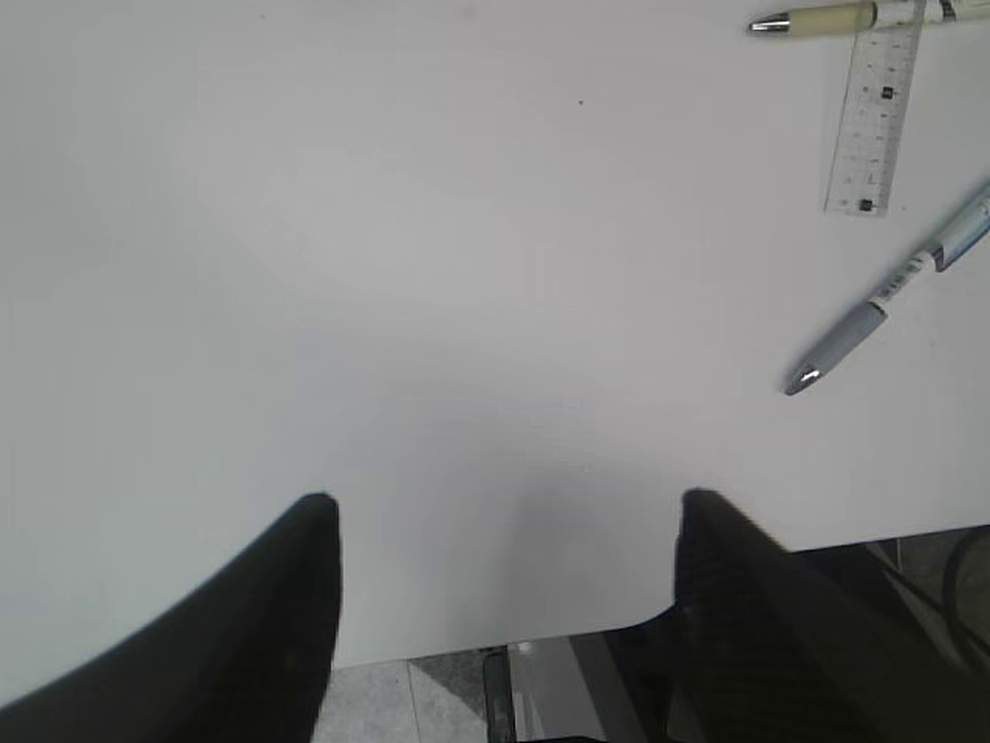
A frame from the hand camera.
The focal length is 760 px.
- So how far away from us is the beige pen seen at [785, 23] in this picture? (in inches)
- Looks like 13.4 inches.
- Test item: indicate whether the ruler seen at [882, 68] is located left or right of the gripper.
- right
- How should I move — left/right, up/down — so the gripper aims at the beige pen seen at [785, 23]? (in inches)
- Slide 4.9 inches to the right and 3.3 inches up.
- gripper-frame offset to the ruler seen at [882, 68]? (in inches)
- The fingertips will meet the ruler seen at [882, 68] after a gripper-frame move of 6.8 inches to the right, 2.6 inches up and 10.8 inches forward.
